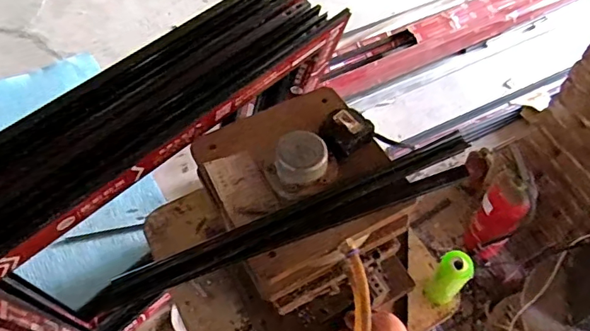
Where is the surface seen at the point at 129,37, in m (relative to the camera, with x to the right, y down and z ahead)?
(-0.795, -0.616, 2.381)

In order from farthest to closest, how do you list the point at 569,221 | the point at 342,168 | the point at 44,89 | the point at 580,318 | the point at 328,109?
the point at 44,89 → the point at 569,221 → the point at 580,318 → the point at 328,109 → the point at 342,168

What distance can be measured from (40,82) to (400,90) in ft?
5.157

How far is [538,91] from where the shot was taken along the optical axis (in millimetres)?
2234

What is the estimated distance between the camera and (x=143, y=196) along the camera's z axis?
1876 mm

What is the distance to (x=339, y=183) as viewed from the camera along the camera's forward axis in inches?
24.14

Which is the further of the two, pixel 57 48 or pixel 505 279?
pixel 57 48

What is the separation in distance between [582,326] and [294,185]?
1.092m

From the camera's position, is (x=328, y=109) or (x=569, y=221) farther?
(x=569, y=221)

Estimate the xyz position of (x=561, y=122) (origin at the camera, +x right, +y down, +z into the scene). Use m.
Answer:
(0.790, -0.128, 1.466)

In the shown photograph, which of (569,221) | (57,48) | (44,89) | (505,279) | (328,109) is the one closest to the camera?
(328,109)

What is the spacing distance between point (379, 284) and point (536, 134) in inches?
43.13

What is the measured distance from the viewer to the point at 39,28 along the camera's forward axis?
237.3 cm

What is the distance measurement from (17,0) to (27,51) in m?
0.352

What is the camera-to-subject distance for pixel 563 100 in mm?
1432

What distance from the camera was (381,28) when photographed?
93.31 inches

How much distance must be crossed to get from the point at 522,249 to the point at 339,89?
2.970 ft

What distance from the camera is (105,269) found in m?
1.792

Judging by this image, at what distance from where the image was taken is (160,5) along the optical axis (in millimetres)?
2498

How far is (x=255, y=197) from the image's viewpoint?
1.946ft

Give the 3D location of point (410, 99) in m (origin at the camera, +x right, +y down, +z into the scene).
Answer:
(0.485, -0.278, 2.089)

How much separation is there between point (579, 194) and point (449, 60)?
40.74 inches

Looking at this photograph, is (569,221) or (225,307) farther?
(569,221)
